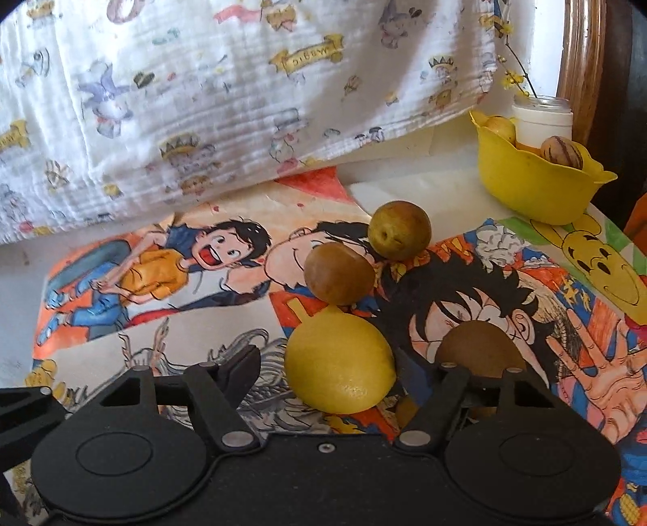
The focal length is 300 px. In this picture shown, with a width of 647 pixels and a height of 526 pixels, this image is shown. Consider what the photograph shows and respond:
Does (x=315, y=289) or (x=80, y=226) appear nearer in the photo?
(x=315, y=289)

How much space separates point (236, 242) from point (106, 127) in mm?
171

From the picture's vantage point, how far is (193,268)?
0.256 metres

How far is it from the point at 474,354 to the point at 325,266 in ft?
0.360

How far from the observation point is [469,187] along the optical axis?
0.366 meters

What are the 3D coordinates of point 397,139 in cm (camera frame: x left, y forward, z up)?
(-8.9, 35.0, 17.8)

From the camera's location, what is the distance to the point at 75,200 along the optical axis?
0.206m

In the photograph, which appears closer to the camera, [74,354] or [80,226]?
[74,354]

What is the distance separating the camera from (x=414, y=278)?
9.80 inches

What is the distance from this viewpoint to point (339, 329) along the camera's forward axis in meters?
0.143

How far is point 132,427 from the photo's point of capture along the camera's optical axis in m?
0.049

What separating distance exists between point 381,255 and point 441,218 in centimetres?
11.7

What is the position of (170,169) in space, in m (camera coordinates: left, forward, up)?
(0.141, 0.233, 0.098)

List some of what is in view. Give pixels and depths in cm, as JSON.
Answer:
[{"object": "lemon", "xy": [339, 360], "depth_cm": 14.0}]

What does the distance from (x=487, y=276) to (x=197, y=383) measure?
253mm

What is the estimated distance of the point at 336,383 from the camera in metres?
0.140

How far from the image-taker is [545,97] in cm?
25.1

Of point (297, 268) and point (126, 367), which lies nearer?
point (126, 367)
